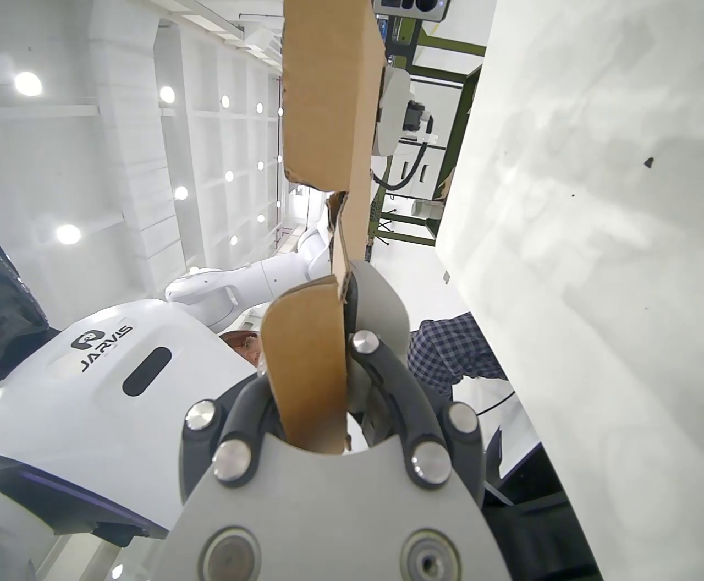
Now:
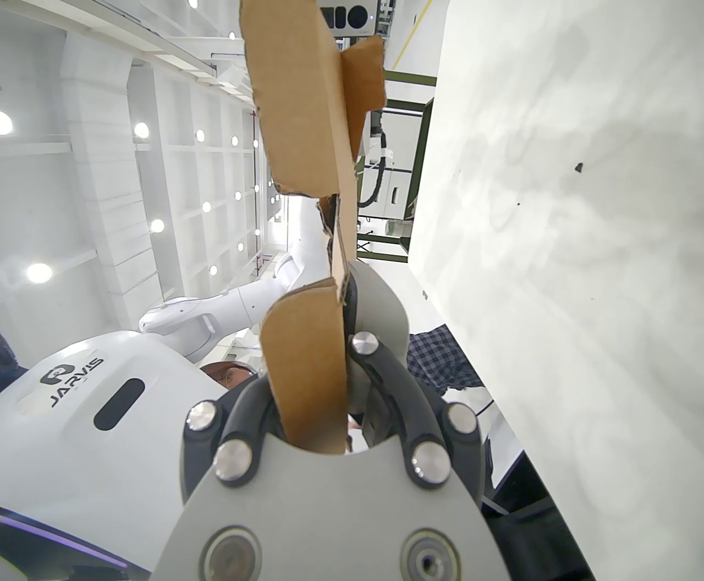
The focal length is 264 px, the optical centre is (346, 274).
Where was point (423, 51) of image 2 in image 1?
[464, 17]
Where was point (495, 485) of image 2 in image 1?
[502, 475]
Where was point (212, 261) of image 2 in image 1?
[233, 231]
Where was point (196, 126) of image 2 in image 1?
[222, 91]
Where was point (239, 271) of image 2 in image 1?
[259, 242]
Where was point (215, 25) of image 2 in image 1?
out of view
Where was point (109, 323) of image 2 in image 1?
[133, 285]
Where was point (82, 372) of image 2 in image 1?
[112, 338]
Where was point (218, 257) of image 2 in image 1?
[238, 228]
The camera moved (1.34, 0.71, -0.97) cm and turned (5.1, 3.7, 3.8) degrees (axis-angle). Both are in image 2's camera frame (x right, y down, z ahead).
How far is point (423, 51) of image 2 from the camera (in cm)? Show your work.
Same point in image 1: (464, 17)
Lens distortion: too large to triangulate
Estimated depth ≈ 253.7 cm
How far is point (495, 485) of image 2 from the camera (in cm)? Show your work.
Same point in image 1: (502, 475)
Lens distortion: too large to triangulate
Estimated depth ≈ 60.9 cm
